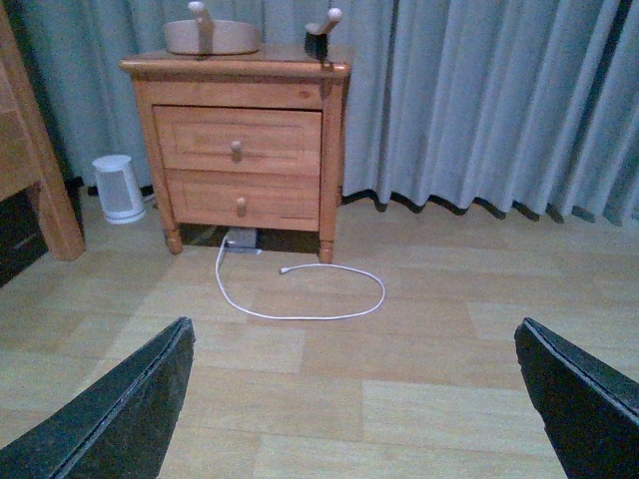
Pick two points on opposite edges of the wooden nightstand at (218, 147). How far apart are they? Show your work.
Actual size ≈ 44.6 cm
Edge pixels: (146, 143), (342, 155)
Apparent size = √((342 − 146)² + (155 − 143)²) = 196 px
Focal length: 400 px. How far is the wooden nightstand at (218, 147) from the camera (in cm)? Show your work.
Distance = focal length × actual size ÷ apparent size = 400 × 44.6 ÷ 196 = 91.0 cm
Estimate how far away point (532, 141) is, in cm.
99.9
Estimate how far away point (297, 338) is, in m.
0.86
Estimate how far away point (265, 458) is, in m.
0.63
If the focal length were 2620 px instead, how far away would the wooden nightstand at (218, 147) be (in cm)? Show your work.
Distance = focal length × actual size ÷ apparent size = 2620 × 44.6 ÷ 196 = 596.2 cm
